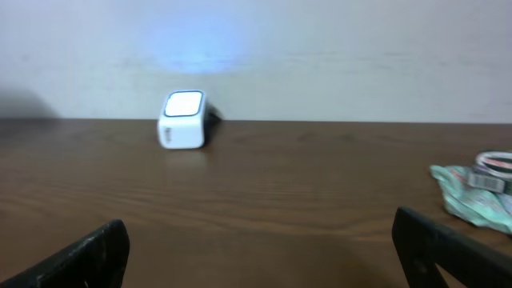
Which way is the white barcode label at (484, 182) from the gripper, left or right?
Right.
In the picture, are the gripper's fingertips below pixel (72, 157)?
Yes.
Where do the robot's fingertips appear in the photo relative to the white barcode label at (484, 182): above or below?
Below.
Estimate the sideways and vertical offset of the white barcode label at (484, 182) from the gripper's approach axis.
Right: 28.6cm, then down: 10.7cm.
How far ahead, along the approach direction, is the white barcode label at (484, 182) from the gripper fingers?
~20.2cm.
